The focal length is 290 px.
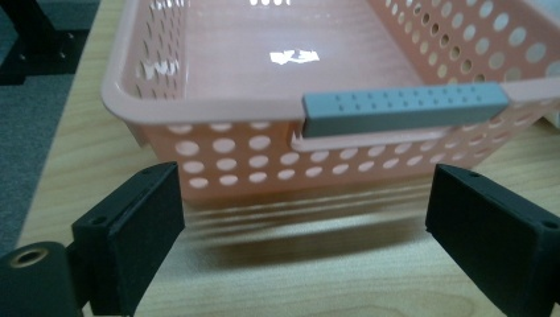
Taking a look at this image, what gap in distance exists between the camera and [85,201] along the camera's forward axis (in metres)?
0.17

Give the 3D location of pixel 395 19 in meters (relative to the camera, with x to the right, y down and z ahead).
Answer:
(0.108, -0.131, 0.267)

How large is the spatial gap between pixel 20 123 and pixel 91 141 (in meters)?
1.15

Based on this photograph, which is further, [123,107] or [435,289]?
[435,289]

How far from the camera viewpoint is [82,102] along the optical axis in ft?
0.69

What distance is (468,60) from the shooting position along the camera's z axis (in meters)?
0.19

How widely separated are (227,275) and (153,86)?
10.2cm

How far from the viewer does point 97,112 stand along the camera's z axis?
20.4cm

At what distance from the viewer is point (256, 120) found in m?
0.10

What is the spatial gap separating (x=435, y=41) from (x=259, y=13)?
0.17 m

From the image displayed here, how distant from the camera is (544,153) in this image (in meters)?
0.21

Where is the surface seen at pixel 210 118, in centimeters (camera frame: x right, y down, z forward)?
(-2.3, -1.3, 9.5)

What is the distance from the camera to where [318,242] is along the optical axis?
0.527 feet

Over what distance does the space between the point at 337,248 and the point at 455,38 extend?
0.17 metres

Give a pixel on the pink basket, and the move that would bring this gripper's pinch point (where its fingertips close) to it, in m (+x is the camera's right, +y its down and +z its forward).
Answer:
[198, 105], offset (-0.037, -0.026, -0.016)

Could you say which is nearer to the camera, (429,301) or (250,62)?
(429,301)

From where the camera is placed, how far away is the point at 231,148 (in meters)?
0.13

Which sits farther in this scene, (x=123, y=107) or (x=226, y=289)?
(x=226, y=289)
